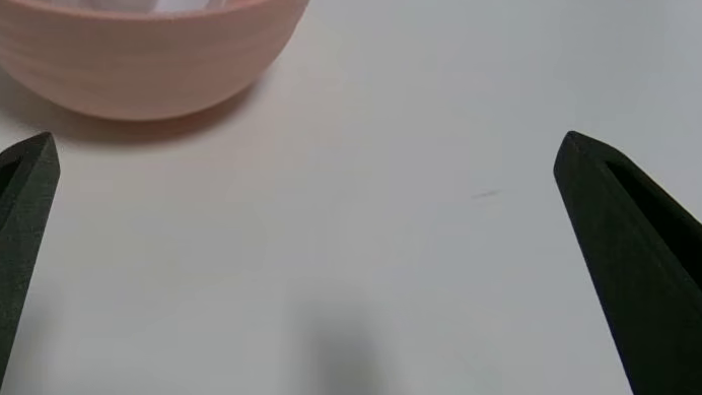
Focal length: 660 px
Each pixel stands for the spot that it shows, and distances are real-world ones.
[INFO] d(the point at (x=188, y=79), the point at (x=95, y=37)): 0.04 m
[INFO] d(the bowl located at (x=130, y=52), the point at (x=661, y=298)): 0.16 m
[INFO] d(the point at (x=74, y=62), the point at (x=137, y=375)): 0.10 m
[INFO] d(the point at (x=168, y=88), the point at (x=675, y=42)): 0.31 m
